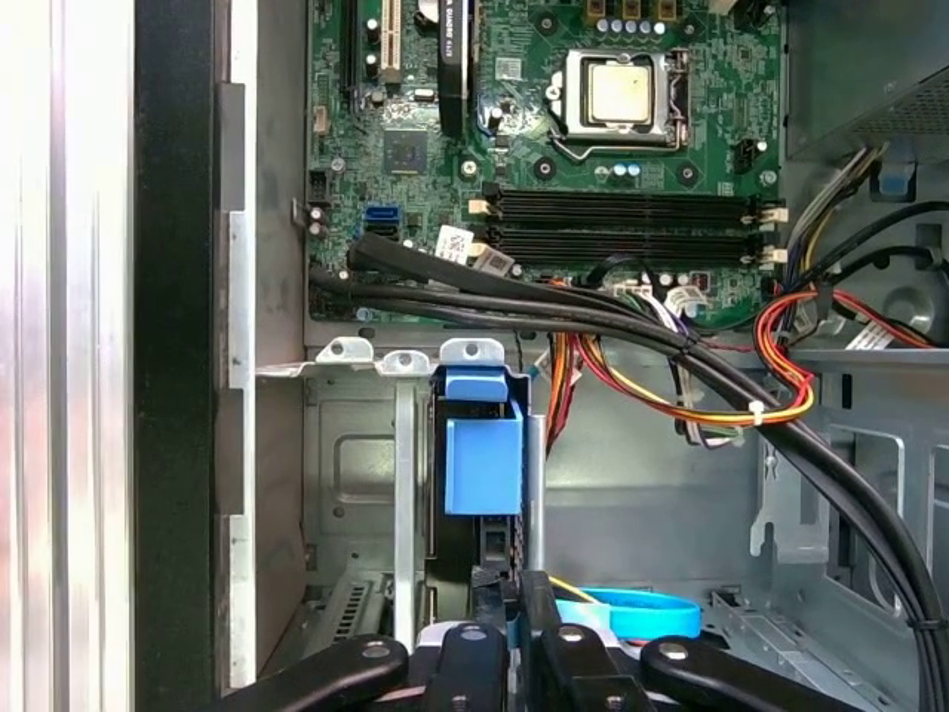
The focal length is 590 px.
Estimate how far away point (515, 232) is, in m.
0.295
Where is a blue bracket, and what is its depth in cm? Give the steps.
Position in the image: (482, 445)
Edges: (484, 368), (484, 515)
Span in the image = 515 − 368 = 147 px
True span ≈ 4.0 cm
Depth = focal length × true span / span in the image = 590 × 4.0 / 147 = 16.1 cm
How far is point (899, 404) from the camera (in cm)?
22.7
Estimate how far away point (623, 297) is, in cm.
28.0
